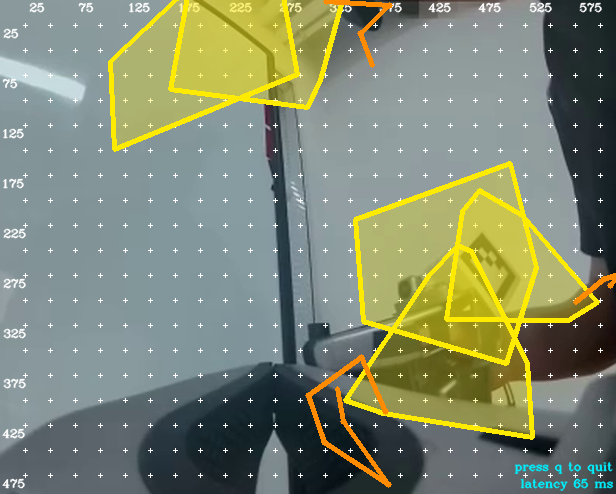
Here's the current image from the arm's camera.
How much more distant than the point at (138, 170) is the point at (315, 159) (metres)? by 0.883 m
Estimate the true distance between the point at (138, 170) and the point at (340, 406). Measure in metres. I get 0.218 m.
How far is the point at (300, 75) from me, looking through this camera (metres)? It's roughly 1.186 m from the lens.
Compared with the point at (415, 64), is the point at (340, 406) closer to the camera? yes
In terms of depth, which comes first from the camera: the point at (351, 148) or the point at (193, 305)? That would be the point at (193, 305).
